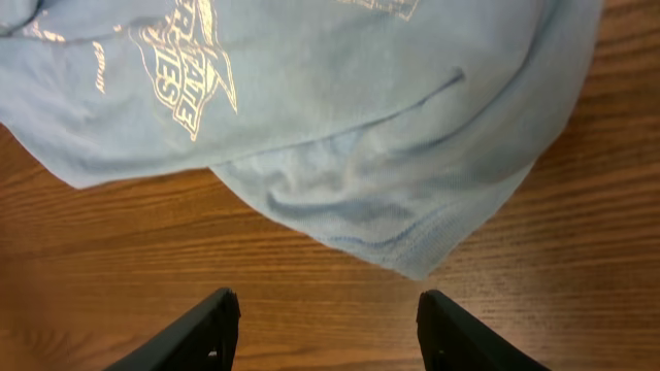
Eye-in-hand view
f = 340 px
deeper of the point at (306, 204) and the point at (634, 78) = The point at (306, 204).
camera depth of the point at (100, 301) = 299 mm.
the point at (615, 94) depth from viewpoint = 114 mm.
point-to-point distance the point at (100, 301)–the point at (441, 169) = 318 mm.
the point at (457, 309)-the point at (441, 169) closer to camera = The point at (457, 309).
